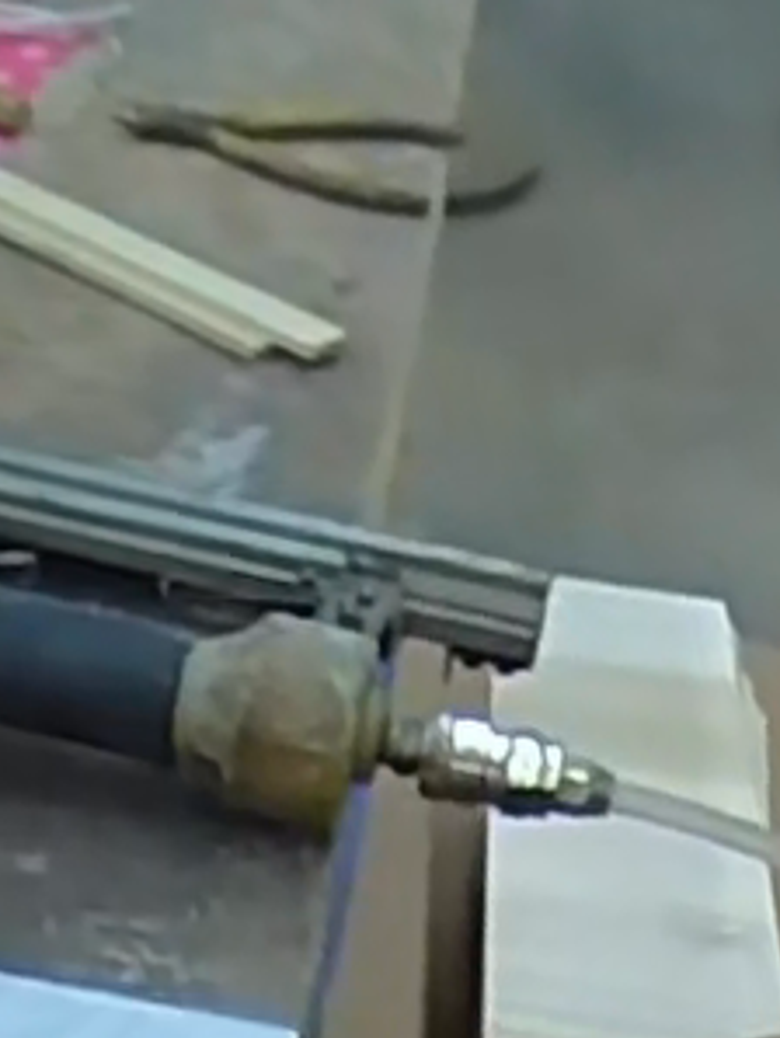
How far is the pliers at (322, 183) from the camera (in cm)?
89.8
